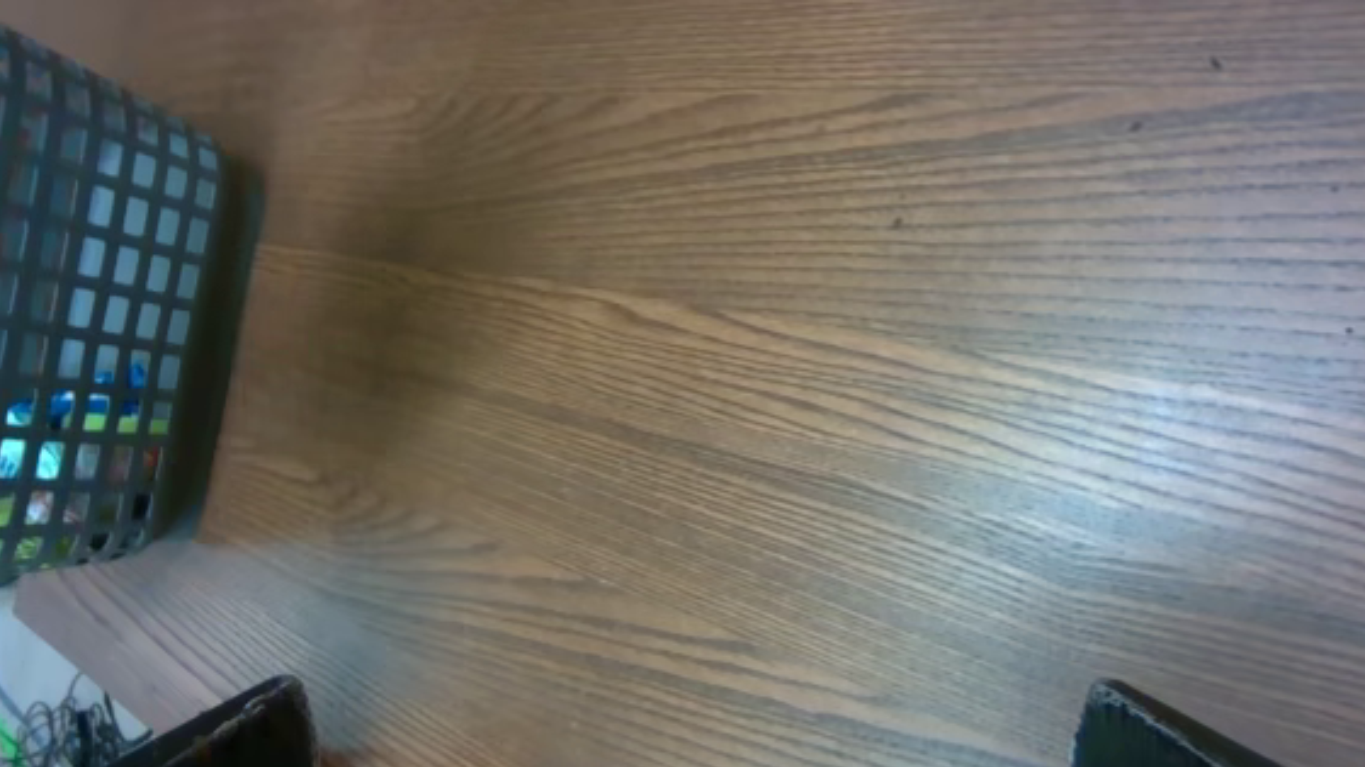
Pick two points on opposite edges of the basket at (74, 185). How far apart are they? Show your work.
Actual size ≈ 35.6 cm
Edges: (72, 61), (72, 564)
Size in the image = 564 - 61 = 503 px
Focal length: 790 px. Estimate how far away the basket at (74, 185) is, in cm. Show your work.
Depth = focal length · actual size / size in the image = 790 · 35.6 / 503 = 55.9 cm
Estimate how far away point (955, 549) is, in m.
0.353
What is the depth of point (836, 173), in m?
0.400
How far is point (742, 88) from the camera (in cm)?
43.4
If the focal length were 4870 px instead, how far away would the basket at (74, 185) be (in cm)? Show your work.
Depth = focal length · actual size / size in the image = 4870 · 35.6 / 503 = 344.7 cm
